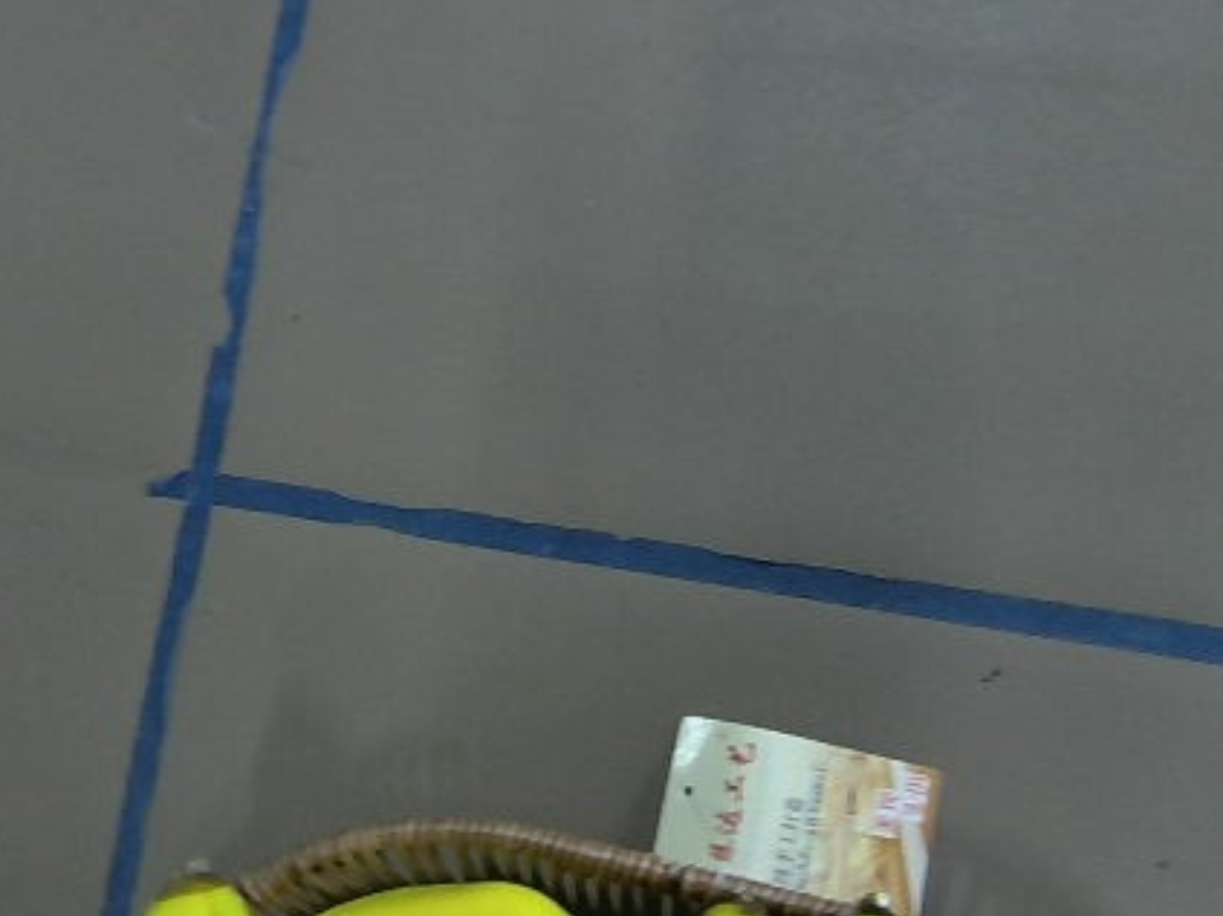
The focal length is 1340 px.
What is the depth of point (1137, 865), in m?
0.35
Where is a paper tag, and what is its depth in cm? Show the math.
Pixel: (776, 807)
Opposite edges: (669, 781), (930, 845)
Size in pixels = sqrt((930 - 669)**2 + (845 - 781)**2) = 269 px
True size ~ 7.1 cm
Depth = focal length * true size / size in pixels = 1340 * 7.1 / 269 = 35.4 cm
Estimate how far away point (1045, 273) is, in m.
0.37
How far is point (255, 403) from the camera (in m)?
0.42
